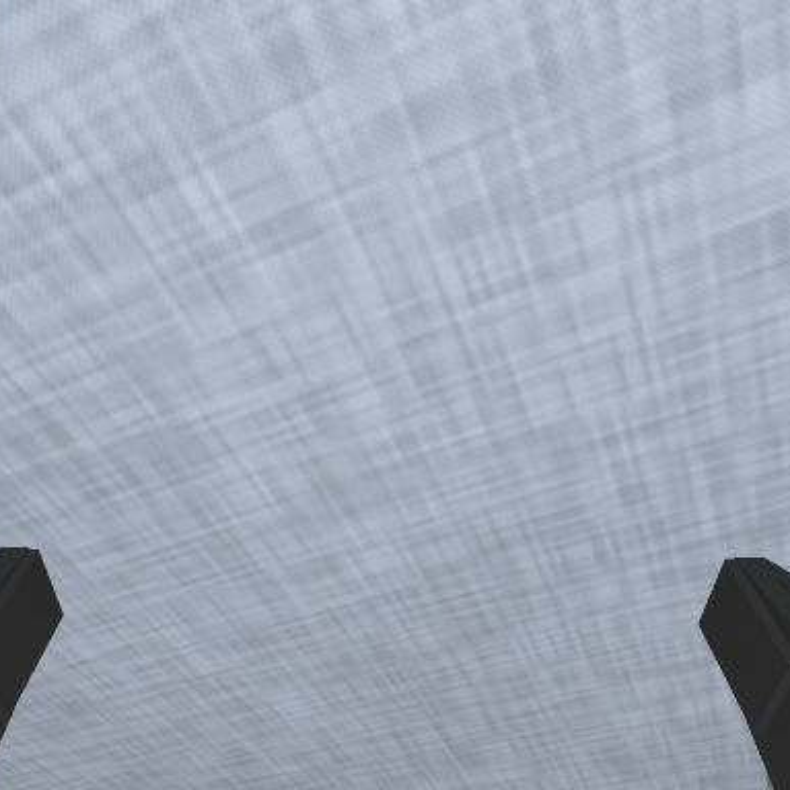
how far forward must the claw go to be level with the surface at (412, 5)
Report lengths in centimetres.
approximately 0.9 cm
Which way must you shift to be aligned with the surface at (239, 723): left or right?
left
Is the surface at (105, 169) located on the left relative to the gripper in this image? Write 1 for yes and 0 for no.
1
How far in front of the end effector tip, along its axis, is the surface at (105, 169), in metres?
approximately 0.009 m
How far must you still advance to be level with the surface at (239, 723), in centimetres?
approximately 1.2 cm
